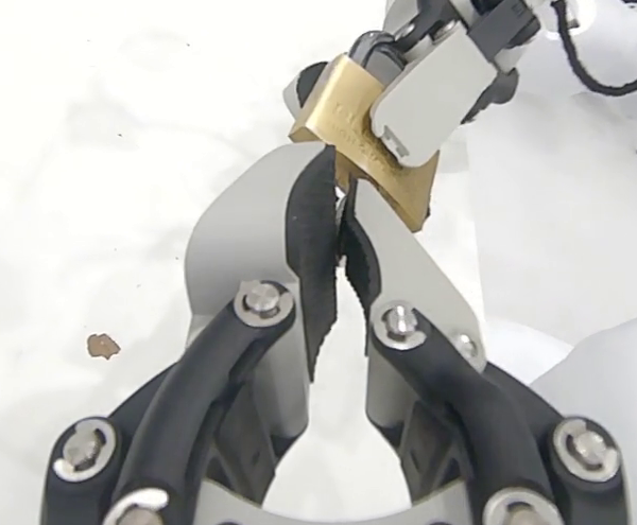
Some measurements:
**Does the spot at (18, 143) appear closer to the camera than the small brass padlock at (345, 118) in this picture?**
No.

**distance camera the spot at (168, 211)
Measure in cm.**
29.4cm.

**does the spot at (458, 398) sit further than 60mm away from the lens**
Yes.

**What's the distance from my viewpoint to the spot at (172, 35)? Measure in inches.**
14.2in.

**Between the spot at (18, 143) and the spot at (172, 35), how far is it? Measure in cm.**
14.8cm.

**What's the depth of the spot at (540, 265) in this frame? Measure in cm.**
174.9cm.

